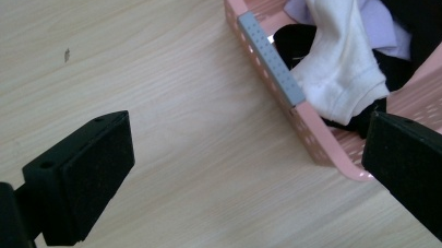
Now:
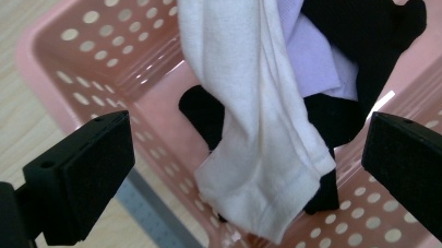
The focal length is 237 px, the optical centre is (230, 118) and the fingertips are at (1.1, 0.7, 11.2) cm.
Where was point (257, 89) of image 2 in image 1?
[350, 9]
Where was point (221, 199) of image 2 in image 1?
[307, 86]
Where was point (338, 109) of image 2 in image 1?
[391, 66]
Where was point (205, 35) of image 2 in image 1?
out of view
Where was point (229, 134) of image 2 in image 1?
[322, 39]
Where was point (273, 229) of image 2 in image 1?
[347, 106]
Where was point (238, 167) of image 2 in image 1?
[327, 60]
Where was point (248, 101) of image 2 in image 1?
[345, 11]
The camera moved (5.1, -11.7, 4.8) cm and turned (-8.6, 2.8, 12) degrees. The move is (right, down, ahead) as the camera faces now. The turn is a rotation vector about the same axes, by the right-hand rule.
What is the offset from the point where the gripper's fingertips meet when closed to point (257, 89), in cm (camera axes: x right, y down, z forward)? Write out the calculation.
Match in image 1: (350, 9)
Lens distortion: small
Corrected for the turn = (350, 9) rotated by (8.6, -2.8, -12) degrees = (316, -58)
Shift in y = -58 - 89 = -147 px
Pixels from centre = -58 - 118 = -176 px
Depth = (focal length × move down - pixels from centre × move ahead) / shift = (237 × (-11.7) - (-176) × 4.8) / (-147) = (-2772.9 - (-844.8)) / (-147) = -1928.1 / (-147) = 13.1 cm
Right of the camera = (x - centre x) × depth / focal length = (257 - 230) × 13.1 / 237 = 1.5 cm
Down from the camera = (y - centre y) × depth / focal length = (89 - 118) × 13.1 / 237 = -1.6 cm
From the fingertips = (right, down, depth) - fingertips = (1.5, -1.6, 13.1) - (1.1, 0.7, 11.2) = (0.4, -2.3, 1.9) cm
If I closed now, would that point be between the fingertips? no
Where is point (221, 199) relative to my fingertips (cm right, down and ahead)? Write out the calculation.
Match in image 1: (307, 86)
Lens distortion: small
Corrected for the turn = (307, 86) rotated by (8.6, -2.8, -12) degrees = (285, 35)
Shift in y = 35 - 199 = -164 px
Pixels from centre = 35 - 118 = -83 px
Depth = (focal length × move down - pixels from centre × move ahead) / shift = (237 × (-11.7) - (-83) × 4.8) / (-164) = (-2772.9 - (-398.4)) / (-164) = -2374.5 / (-164) = 14.5 cm
Right of the camera = (x - centre x) × depth / focal length = (221 - 230) × 14.5 / 237 = -0.6 cm
Down from the camera = (y - centre y) × depth / focal length = (199 - 118) × 14.5 / 237 = 5.0 cm
From the fingertips = (right, down, depth) - fingertips = (-0.6, 5.0, 14.5) - (1.1, 0.7, 11.2) = (-1.7, 4.3, 3.3) cm
If I closed now, would that point be between the fingertips? no
